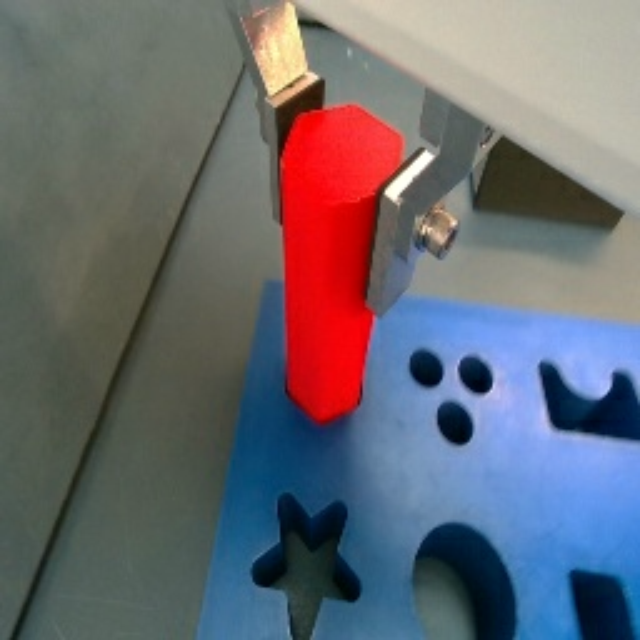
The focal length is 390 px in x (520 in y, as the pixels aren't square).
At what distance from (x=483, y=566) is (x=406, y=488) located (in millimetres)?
47

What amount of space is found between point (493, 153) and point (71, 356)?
0.317 metres

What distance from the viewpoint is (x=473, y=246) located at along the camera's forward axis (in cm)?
32.3

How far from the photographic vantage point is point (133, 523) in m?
0.223

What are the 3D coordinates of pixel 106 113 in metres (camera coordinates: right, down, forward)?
(-0.152, -0.115, 0.285)

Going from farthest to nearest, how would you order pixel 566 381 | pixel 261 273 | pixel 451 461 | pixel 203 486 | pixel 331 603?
1. pixel 261 273
2. pixel 203 486
3. pixel 566 381
4. pixel 451 461
5. pixel 331 603

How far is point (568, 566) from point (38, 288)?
295 millimetres

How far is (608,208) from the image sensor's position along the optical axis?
1.029 ft

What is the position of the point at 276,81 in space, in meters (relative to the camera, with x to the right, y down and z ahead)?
(-0.012, -0.060, 0.129)

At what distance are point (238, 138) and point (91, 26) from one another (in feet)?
0.456

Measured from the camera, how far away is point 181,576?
8.32 inches

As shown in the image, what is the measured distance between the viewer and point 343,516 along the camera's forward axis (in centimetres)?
18.7

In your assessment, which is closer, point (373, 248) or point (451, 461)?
point (373, 248)

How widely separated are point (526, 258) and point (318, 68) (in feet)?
0.911

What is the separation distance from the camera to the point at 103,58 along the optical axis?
0.291 meters

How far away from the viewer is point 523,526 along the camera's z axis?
17.5cm

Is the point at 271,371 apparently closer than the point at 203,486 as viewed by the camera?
Yes

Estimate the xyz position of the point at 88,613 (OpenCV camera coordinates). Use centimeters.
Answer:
(-11.7, 11.4, 20.3)

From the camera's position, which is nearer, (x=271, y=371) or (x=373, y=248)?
(x=373, y=248)

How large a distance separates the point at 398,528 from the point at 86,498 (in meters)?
0.181

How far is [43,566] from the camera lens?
21.3 cm

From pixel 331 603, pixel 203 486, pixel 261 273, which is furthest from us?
pixel 261 273

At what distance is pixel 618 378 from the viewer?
0.216 m
